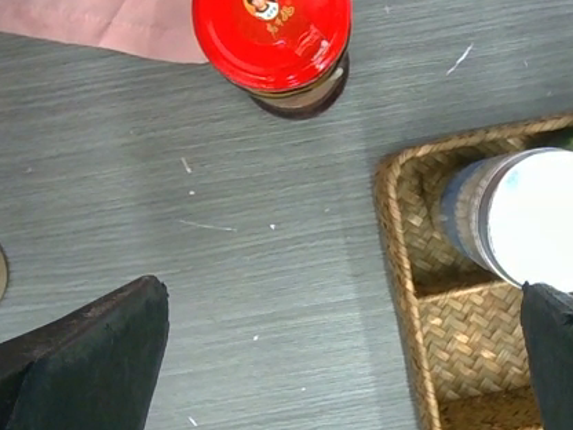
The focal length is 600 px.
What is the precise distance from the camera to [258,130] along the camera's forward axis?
1.263ft

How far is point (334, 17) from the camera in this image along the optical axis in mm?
243

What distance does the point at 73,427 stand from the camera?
0.10 metres

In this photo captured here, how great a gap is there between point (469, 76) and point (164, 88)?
19.4 cm

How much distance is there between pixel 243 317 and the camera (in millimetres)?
392

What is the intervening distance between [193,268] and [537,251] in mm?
233

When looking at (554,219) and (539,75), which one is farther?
(539,75)

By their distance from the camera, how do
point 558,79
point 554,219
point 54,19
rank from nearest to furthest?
point 554,219 → point 558,79 → point 54,19

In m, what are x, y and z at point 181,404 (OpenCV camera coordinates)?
(-0.068, 0.124, 0.399)

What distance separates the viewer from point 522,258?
0.733 feet

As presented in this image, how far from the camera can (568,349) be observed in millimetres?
110

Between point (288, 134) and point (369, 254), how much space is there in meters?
0.09

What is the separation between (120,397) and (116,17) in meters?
0.32

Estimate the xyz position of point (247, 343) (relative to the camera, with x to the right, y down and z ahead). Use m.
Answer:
(-0.024, 0.084, 0.393)

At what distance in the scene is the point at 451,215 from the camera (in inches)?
11.72

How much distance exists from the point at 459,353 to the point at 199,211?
0.19 metres

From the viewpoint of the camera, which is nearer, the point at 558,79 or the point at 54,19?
the point at 558,79

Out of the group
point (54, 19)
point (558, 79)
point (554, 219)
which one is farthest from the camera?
point (54, 19)

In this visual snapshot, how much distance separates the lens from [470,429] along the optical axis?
13.11 inches

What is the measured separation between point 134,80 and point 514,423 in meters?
0.31

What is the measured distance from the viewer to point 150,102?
39.1 cm

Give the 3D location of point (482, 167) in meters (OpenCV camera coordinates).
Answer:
(0.090, -0.022, 0.266)
